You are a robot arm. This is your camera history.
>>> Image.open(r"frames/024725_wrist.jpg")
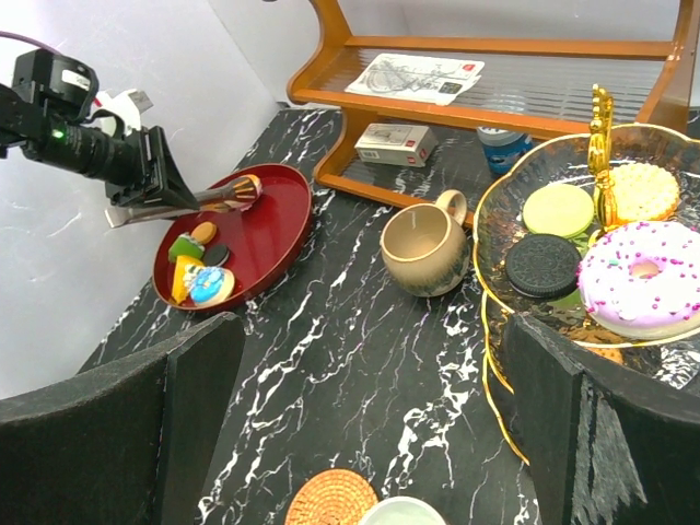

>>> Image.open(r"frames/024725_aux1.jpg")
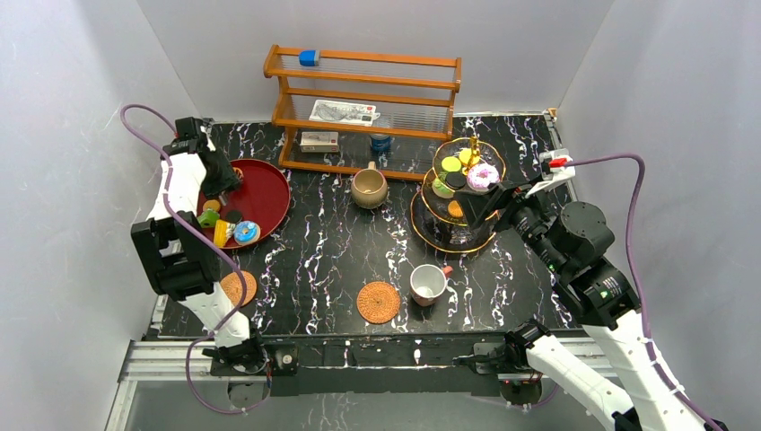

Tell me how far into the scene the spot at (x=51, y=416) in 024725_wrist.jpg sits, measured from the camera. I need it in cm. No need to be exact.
7 centimetres.
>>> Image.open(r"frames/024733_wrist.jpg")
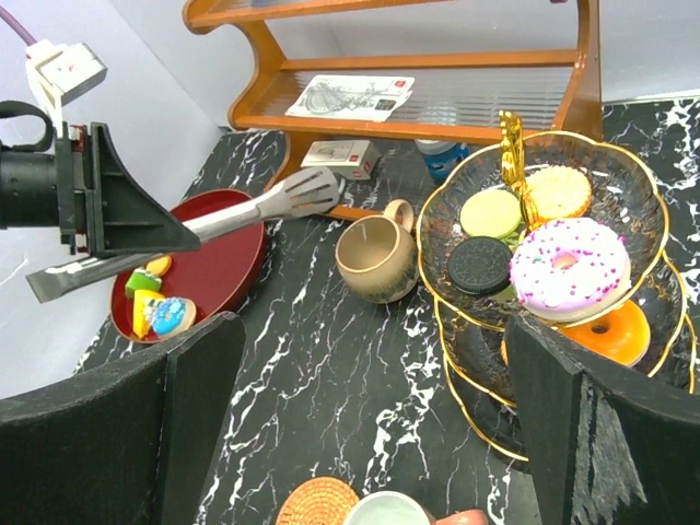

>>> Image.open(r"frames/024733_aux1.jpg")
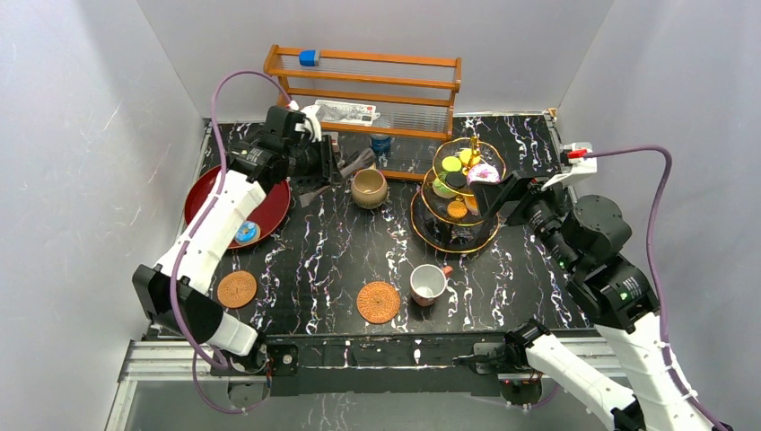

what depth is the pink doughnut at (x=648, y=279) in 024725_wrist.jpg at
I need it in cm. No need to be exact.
22 centimetres.
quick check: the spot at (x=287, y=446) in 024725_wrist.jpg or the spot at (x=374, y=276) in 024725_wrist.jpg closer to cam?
The spot at (x=287, y=446) in 024725_wrist.jpg.
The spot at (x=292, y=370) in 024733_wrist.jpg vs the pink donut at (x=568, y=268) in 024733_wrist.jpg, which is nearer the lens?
The pink donut at (x=568, y=268) in 024733_wrist.jpg.
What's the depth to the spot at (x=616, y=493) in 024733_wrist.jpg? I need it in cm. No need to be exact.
7 centimetres.
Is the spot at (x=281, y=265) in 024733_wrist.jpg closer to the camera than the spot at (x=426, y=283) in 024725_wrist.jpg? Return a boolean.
False
